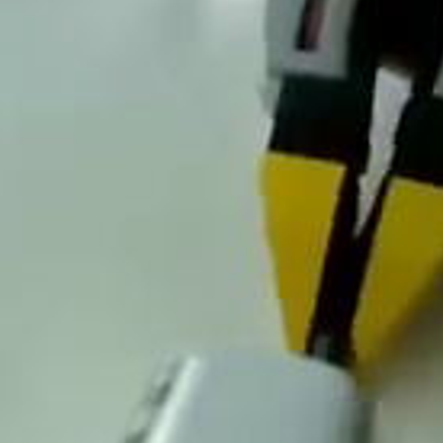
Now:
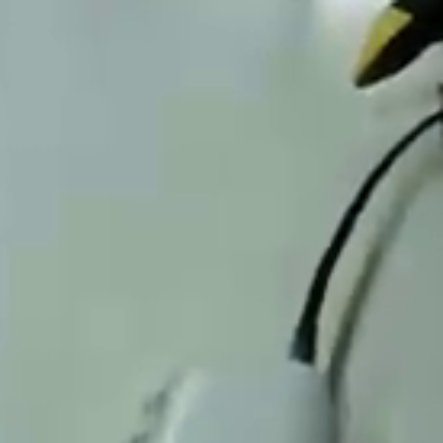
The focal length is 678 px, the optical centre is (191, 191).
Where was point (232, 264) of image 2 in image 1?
[62, 238]
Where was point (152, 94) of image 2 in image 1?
[15, 70]
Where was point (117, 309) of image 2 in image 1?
out of view
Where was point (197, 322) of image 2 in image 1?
[18, 297]
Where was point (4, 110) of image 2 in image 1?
out of view
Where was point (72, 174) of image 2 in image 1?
out of view
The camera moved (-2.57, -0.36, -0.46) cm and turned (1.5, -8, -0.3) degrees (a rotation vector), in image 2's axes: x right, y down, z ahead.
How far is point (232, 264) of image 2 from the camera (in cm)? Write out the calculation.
In image 1: (62, 238)
Lens distortion: small
Corrected for the turn = (62, 238) rotated by (-1.5, 8, 0.3) degrees = (158, 255)
Parallax in x = 158 − 232 = -74 px
Pixels from centre = 158 − 191 = -33 px
Depth = (focal length × move right − pixels from centre × move ahead) / parallax = (678 × (-2.57) − (-33) × (-0.46)) / (-74) = (-1742.46 − 15.18) / (-74) = -1757.64 / (-74) = 23.8 cm
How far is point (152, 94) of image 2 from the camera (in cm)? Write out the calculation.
In image 1: (15, 70)
Lens distortion: too large to triangulate
Depth by eye ≈ 40.4 cm
